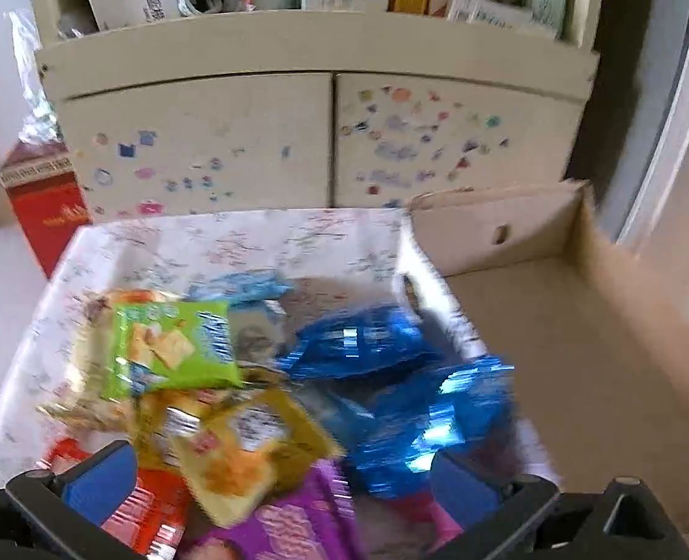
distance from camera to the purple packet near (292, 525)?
I'd say 20.0 cm.
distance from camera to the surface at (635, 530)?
I'd say 6.6 cm.
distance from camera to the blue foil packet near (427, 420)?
I'd say 21.0 cm.
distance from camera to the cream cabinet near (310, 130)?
I'd say 42.0 cm.
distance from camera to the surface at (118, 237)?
I'd say 43.1 cm.
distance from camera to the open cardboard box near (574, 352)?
I'd say 33.3 cm.
